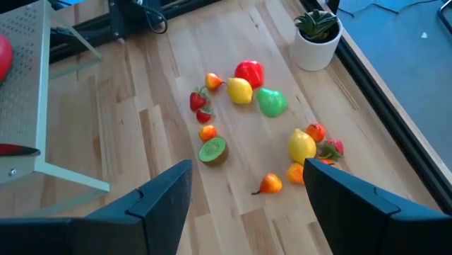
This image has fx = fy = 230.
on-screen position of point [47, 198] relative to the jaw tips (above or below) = Below
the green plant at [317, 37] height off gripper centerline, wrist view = Up: 2.5 inches
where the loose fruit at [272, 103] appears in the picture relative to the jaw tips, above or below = Above
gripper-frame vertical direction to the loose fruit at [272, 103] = Down
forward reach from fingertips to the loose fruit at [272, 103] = 11.8 inches
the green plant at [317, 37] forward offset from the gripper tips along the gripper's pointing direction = 12.4 inches
